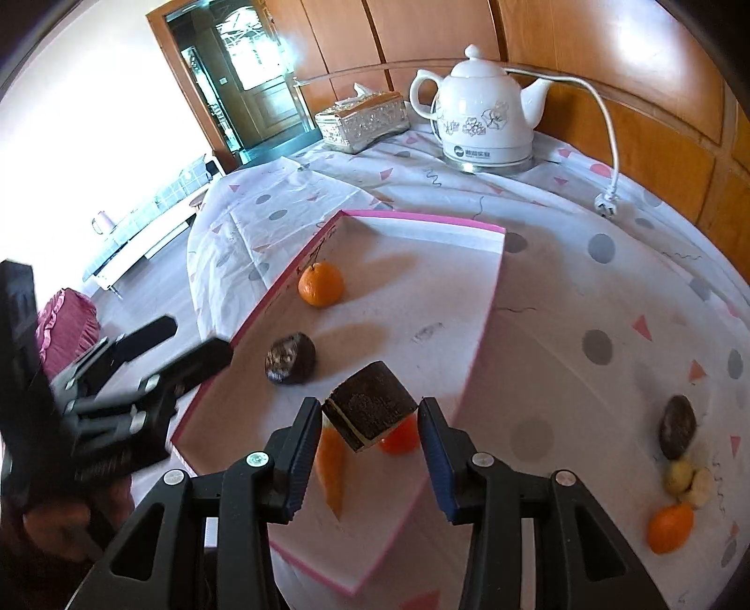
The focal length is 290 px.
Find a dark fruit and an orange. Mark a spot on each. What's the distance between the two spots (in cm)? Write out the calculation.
Dark fruit: pixel (290, 359), depth: about 21.2 cm
Orange: pixel (321, 282), depth: about 24.6 cm
Gap across the image: about 6.5 cm
Depth gap = 24.6 - 21.2 = 3.4 cm
Distance = sqrt(gap across the image^2 + depth gap^2) = sqrt(6.5^2 + 3.4^2) = 7.3 cm
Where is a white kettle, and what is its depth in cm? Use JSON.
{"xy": [485, 117], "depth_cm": 28.3}
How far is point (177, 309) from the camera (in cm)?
133.4
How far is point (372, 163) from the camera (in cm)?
44.0
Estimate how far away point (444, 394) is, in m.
0.19
